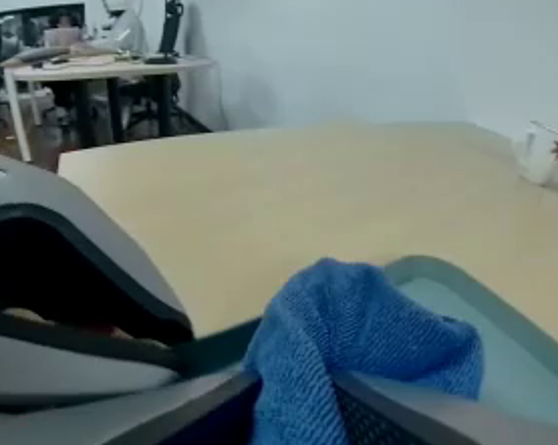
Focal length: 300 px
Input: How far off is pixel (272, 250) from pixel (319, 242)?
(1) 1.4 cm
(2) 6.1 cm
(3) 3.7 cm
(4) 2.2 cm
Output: 3
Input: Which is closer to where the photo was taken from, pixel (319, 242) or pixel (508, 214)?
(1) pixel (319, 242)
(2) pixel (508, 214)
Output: 1
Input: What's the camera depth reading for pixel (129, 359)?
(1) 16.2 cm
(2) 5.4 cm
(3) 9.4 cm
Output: 3
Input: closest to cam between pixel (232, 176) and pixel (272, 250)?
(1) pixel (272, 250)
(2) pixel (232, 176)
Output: 1
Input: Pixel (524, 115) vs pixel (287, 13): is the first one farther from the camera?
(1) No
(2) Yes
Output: 1
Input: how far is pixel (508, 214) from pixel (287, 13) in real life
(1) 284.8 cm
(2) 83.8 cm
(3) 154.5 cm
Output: 3
